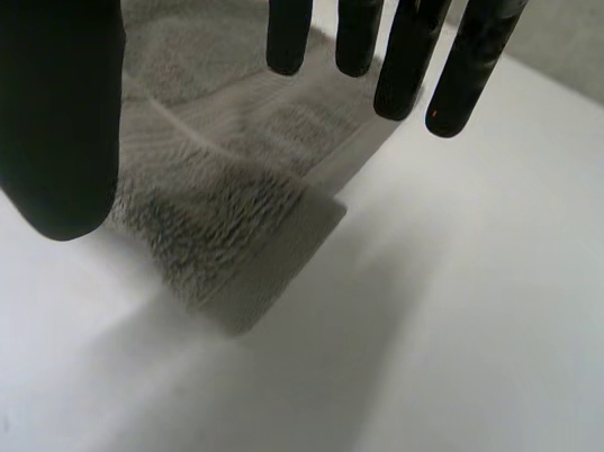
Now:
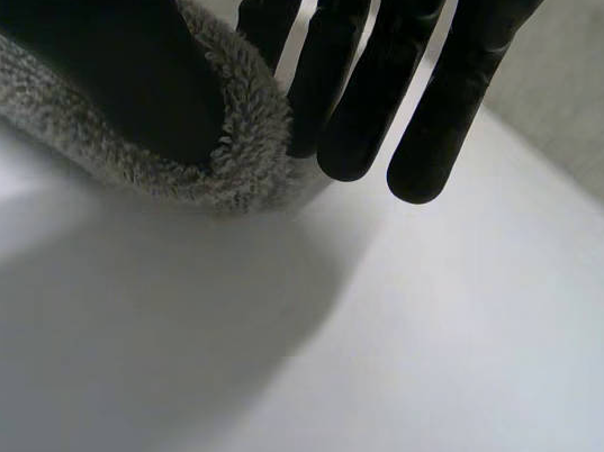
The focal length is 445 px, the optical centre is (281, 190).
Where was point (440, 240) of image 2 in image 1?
[487, 259]
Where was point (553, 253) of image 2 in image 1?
out of view
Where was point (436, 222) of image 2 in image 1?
[484, 240]
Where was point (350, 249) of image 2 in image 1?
[390, 287]
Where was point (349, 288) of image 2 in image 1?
[389, 326]
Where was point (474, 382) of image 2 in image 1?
[521, 402]
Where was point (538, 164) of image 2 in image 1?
out of view
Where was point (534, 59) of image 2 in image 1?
[603, 23]
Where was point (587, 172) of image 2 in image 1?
out of view
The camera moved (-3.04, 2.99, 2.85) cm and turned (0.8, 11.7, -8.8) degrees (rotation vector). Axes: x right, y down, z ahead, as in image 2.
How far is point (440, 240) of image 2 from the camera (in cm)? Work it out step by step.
Match in image 1: (487, 259)
Lens distortion: small
Without the rotation = (487, 259) rotated by (-0.8, -11.7, 8.8) degrees = (373, 283)
Disparity in x = 373 - 440 = -67 px
Pixels from centre = 373 - 281 = 92 px
Depth = (focal length · move right - pixels from centre · move ahead) / disparity = (445 · (-3.04) - 92 · 2.85) / (-67) = (-1352.8 - 262.2) / (-67) = -1615 / (-67) = 24.1 cm
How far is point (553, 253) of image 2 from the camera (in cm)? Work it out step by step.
Match in image 1: out of view, so can't triangulate
Depth ≈ 32.5 cm
